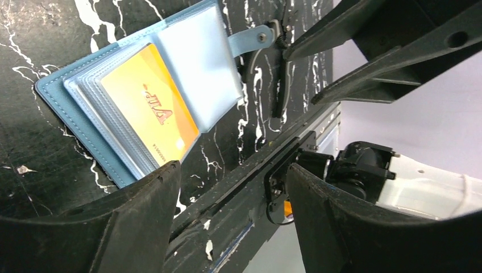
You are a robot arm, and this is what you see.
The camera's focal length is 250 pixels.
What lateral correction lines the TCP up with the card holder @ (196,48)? Should be 31 millimeters to the left.
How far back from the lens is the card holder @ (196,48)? The depth is 203 millimeters.
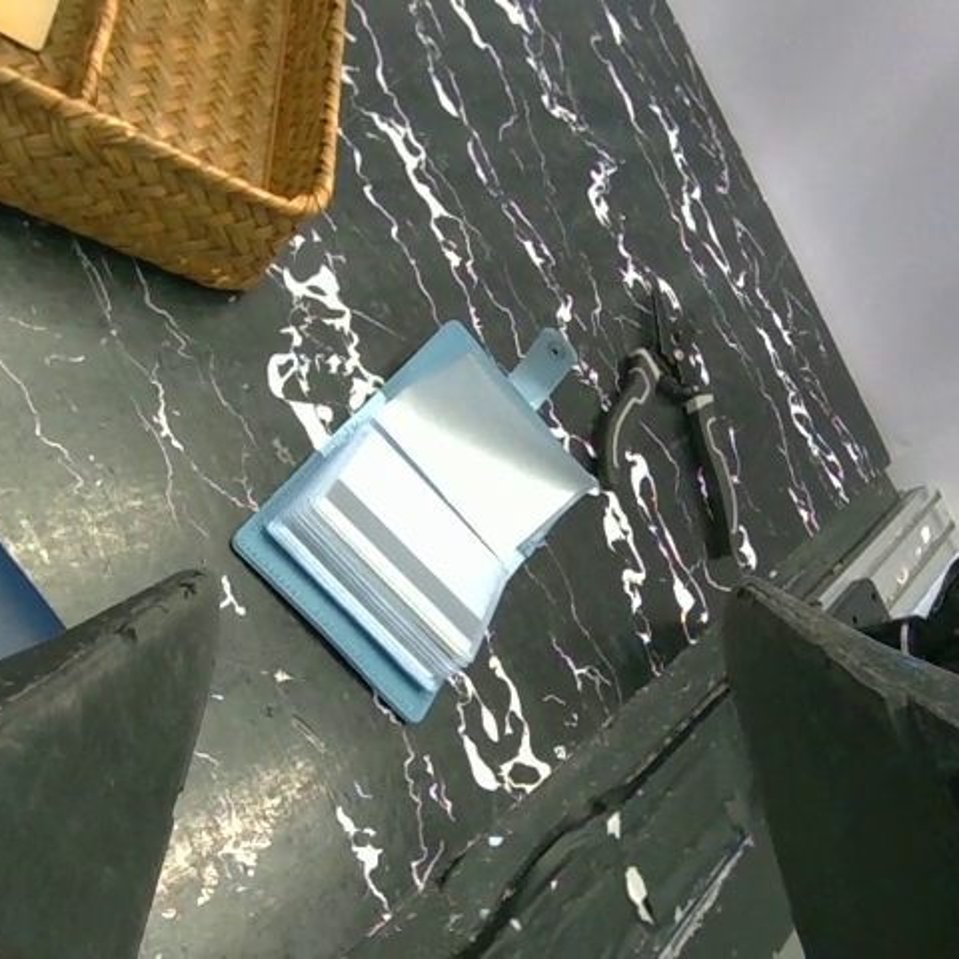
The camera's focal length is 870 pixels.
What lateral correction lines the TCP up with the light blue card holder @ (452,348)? Should be 11 millimeters to the left.
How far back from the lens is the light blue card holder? The depth is 402 millimeters.
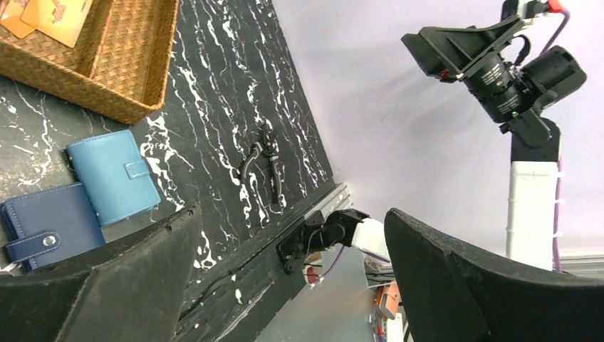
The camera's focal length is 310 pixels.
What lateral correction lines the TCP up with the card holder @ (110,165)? Should be 225 millimeters to the left.
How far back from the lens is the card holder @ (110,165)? The depth is 372 millimeters.
